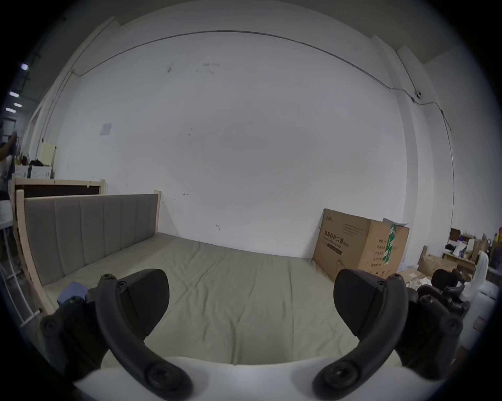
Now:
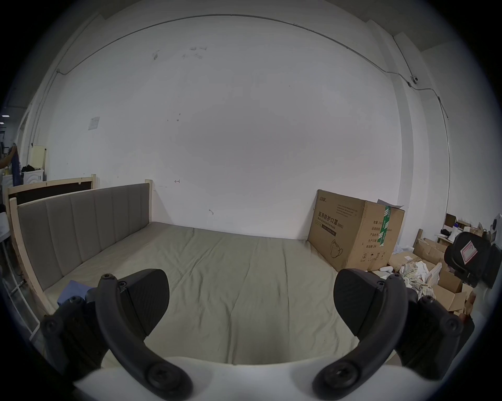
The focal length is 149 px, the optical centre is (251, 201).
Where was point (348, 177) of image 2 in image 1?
[354, 196]
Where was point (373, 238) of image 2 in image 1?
[378, 256]
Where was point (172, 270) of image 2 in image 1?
[177, 282]
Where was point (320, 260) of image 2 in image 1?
[325, 279]
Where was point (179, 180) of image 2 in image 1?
[188, 194]
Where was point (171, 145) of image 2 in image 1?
[182, 159]
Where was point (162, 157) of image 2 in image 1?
[173, 170]
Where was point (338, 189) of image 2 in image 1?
[344, 208]
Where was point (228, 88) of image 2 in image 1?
[240, 106]
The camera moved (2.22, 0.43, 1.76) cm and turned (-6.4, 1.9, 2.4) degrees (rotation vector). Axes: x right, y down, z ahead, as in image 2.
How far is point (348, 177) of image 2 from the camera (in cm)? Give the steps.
In image 1: (354, 196)
Lens distortion: too large to triangulate
Depth by eye ≈ 129.8 cm
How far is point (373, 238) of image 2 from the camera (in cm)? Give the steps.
In image 1: (378, 256)
Lens distortion: too large to triangulate
Depth by eye ≈ 73.7 cm
